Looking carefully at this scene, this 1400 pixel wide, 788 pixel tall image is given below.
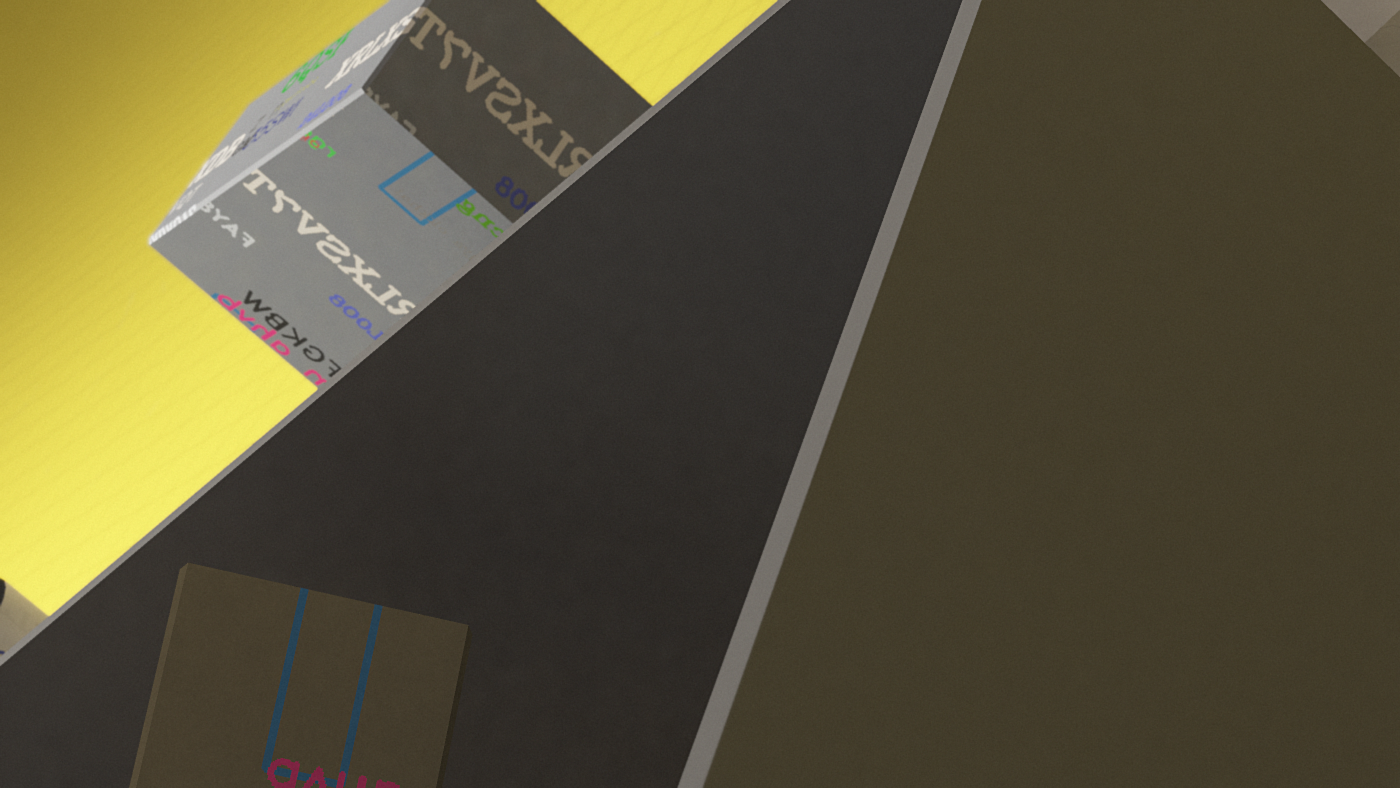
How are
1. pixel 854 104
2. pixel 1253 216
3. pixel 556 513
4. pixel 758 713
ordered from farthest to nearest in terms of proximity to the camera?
1. pixel 556 513
2. pixel 854 104
3. pixel 1253 216
4. pixel 758 713

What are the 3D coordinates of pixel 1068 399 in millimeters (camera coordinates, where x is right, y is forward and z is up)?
(35, 376, -1)

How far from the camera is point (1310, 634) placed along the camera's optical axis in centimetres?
38.3

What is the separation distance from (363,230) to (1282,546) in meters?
0.33

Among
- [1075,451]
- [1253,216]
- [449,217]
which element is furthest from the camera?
[449,217]

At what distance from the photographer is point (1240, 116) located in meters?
0.43

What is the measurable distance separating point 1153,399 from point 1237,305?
0.085 ft

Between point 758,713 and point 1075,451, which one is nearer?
point 758,713

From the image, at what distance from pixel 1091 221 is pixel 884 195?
9.0 cm

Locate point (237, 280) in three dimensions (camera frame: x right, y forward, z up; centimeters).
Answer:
(-8.6, 73.1, 2.1)

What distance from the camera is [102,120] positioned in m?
2.53

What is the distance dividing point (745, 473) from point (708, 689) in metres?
0.04

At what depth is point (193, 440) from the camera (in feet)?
5.05

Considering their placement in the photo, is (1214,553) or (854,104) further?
(854,104)

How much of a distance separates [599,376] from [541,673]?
54mm

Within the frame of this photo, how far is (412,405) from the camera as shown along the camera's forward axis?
20.58 inches

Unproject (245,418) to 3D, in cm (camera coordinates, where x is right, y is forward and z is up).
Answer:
(-17.2, 148.9, -0.9)

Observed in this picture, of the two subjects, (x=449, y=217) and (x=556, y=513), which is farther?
(x=449, y=217)

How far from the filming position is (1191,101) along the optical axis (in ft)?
1.39

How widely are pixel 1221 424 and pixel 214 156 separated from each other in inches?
15.02

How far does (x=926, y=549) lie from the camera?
0.35 meters

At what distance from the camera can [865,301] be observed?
1.196 feet

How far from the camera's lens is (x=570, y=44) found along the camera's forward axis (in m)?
0.69
